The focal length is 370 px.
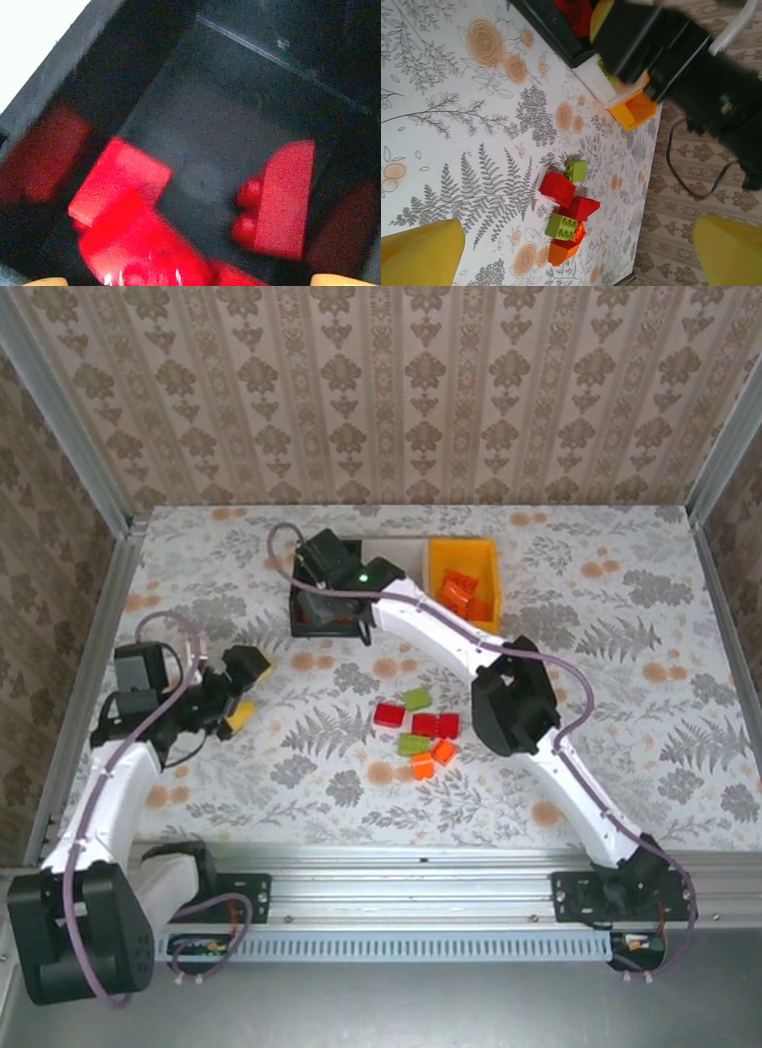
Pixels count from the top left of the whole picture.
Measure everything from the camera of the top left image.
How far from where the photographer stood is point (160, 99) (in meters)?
0.186

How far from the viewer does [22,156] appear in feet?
0.371

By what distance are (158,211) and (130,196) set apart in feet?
0.070

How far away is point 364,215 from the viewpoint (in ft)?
0.385

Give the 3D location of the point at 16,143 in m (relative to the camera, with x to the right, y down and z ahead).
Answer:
(-0.051, 0.000, 0.107)

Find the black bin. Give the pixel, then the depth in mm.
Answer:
(104,51), 128 mm

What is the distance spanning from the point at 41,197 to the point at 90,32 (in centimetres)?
6.4

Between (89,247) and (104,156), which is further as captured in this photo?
(104,156)

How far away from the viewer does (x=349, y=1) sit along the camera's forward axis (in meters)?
0.152

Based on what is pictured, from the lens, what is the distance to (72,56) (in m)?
0.117

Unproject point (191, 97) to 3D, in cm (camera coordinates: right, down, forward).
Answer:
(0.0, -2.3, 18.7)

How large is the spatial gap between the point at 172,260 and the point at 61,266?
5.5cm

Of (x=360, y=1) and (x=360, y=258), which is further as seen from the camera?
(x=360, y=1)

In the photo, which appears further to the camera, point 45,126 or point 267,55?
point 267,55

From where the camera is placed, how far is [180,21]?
182mm

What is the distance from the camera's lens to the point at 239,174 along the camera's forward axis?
17.9cm

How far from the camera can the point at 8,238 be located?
0.430 ft

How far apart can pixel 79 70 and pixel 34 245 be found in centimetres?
8.2
